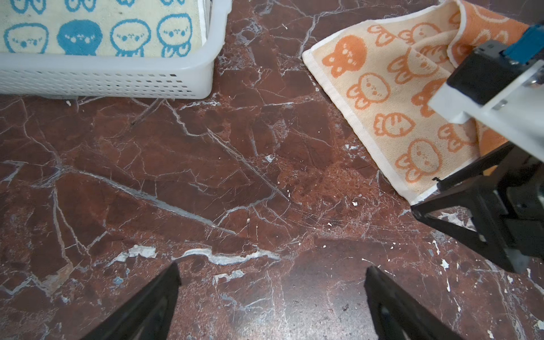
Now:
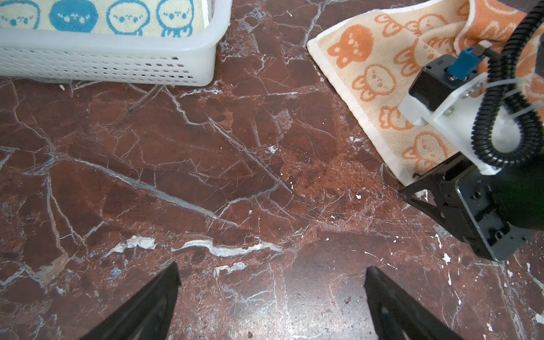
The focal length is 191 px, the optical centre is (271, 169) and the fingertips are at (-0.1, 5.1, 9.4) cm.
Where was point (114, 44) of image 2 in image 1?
[116, 64]
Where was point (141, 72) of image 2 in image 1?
[142, 87]
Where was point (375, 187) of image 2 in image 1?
[371, 194]
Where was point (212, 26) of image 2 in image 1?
[208, 43]
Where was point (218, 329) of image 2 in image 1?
[218, 337]
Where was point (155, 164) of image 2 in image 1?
[156, 174]
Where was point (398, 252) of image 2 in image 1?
[395, 259]
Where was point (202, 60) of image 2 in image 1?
[200, 76]
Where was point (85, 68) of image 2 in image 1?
[90, 85]
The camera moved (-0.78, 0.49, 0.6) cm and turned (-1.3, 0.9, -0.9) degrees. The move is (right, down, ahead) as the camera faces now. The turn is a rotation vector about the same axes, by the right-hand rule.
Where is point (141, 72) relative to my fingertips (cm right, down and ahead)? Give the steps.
In image 1: (142, 87)
Lens distortion: small
Corrected for the turn = (142, 87) rotated by (1.3, -0.9, 0.9) degrees = (138, 79)
Shift in y = 79 − 72 = 7 px, too small to triangulate
Estimated depth ≈ 20.9 cm
Right of the camera ≈ -14.2 cm
Down from the camera ≈ -9.9 cm
From the fingertips = (right, down, depth) − fingertips = (-14.2, -9.9, 20.9) − (-0.1, 5.1, 9.4) = (-14.1, -15.0, 11.5) cm
Is that point where the fingertips would close? no
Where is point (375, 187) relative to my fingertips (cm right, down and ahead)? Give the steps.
In image 1: (371, 194)
Lens distortion: small
Corrected for the turn = (371, 194) rotated by (1.3, -0.9, 0.9) degrees = (367, 191)
Shift in x = 367 − 375 = -8 px, too small to triangulate
Estimated depth ≈ 24.8 cm
Right of the camera = (x − centre x) × depth ÷ focal length = (375 − 271) × 24.8 ÷ 191 = 13.5 cm
Down from the camera = (y − centre y) × depth ÷ focal length = (187 − 169) × 24.8 ÷ 191 = 2.3 cm
From the fingertips = (right, down, depth) − fingertips = (13.5, 2.3, 24.8) − (-0.1, 5.1, 9.4) = (13.6, -2.8, 15.4) cm
Is that point where the fingertips would close? no
